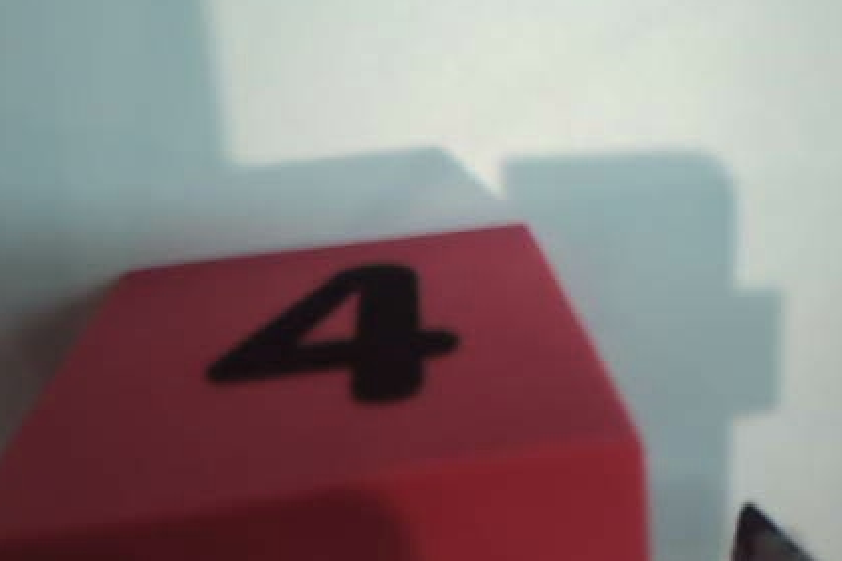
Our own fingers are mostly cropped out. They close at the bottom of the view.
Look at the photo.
i need the depth for the red block @ 368,449
Reply in plain English.
The red block @ 368,449 sits about 7.2 centimeters away.
How much higher or lower than the tool line is the red block @ 368,449, as seen by the wrist camera? Reply in plain English.
Around 2.5 centimeters up, I think.
